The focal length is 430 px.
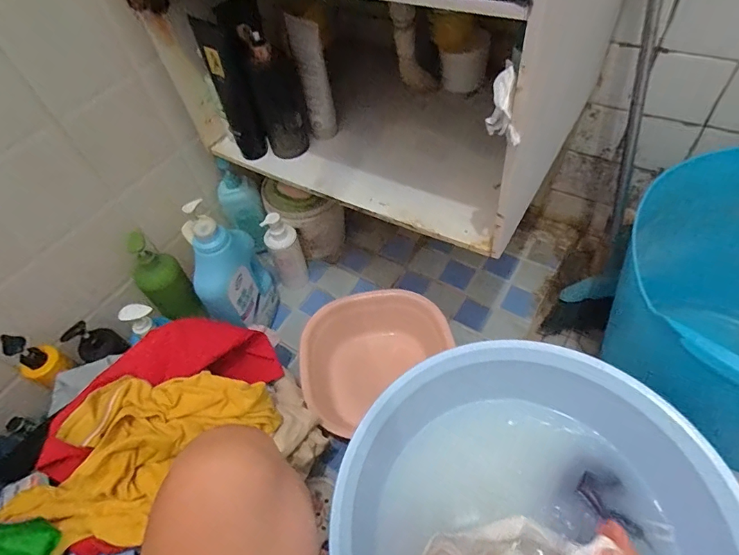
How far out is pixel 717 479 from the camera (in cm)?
41.9

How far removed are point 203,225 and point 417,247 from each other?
0.534 m

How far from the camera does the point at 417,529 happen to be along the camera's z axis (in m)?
0.505

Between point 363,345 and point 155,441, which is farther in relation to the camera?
point 363,345

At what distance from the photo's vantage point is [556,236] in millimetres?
1032

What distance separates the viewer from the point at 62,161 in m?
0.689

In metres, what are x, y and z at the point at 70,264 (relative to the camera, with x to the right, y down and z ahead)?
(-0.521, -0.022, 0.746)

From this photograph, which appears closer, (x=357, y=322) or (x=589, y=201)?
(x=357, y=322)

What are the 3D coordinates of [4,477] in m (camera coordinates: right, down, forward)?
(-0.561, 0.307, 0.658)

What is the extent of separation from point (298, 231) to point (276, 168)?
0.191m

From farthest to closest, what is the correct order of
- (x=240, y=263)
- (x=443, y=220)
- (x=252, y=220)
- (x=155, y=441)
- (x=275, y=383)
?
1. (x=252, y=220)
2. (x=240, y=263)
3. (x=275, y=383)
4. (x=443, y=220)
5. (x=155, y=441)

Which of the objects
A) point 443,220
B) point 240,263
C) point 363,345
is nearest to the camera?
point 443,220

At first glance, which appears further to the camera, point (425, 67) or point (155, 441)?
point (425, 67)

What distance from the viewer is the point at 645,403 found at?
0.469m

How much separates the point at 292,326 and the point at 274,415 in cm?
34.8

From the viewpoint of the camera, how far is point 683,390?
596 millimetres

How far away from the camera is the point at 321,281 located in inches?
40.09

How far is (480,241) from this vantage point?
586 mm

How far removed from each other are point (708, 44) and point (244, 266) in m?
0.839

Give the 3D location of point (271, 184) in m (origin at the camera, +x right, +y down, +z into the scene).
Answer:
(-0.218, -0.205, 0.950)

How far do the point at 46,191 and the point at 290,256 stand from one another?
1.399 feet

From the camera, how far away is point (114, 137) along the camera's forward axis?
75.5cm

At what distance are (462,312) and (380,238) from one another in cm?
28.2
